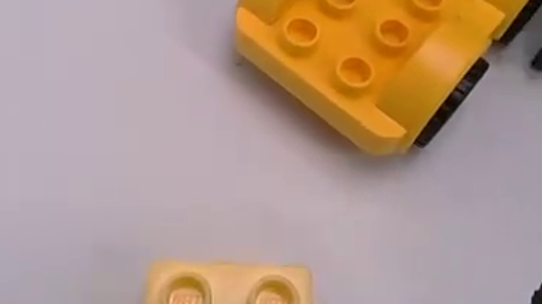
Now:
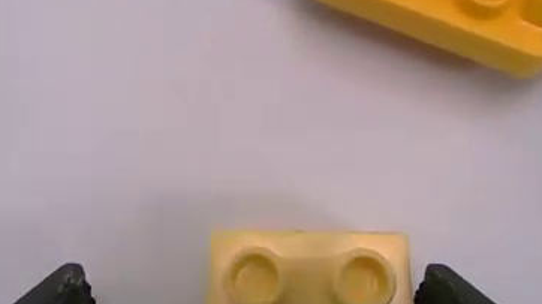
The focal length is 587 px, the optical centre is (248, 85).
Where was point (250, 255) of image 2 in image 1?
[183, 278]
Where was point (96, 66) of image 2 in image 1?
[55, 124]
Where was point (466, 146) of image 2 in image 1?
[362, 206]
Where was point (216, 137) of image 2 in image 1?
[156, 189]
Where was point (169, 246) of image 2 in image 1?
[110, 281]
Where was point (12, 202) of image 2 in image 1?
out of view
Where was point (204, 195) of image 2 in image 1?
[143, 238]
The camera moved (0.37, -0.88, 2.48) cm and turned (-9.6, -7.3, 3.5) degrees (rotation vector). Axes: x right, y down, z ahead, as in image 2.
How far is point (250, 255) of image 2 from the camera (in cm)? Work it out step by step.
In image 1: (183, 278)
Lens distortion: small
Without the rotation = (183, 278) rotated by (9.6, 7.3, -3.5) degrees = (268, 174)
Shift in y = 174 - 255 = -81 px
Pixels from centre = 174 - 85 = 89 px
Depth = (focal length × move down - pixels from centre × move ahead) / shift = (587 × (-0.88) - 89 × 2.48) / (-81) = (-516.56 - 220.72) / (-81) = -737.28 / (-81) = 9.1 cm
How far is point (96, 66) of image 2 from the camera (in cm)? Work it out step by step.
In image 1: (55, 124)
Lens distortion: small
Without the rotation = (55, 124) rotated by (9.6, 7.3, -3.5) degrees = (135, 35)
Shift in x = 135 - 96 = 39 px
Pixels from centre = 135 - 248 = -113 px
Depth = (focal length × move right - pixels from centre × move ahead) / shift = (587 × 0.37 - (-113) × 2.48) / 39 = (217.19 - (-280.24)) / 39 = 497.43 / 39 = 12.8 cm
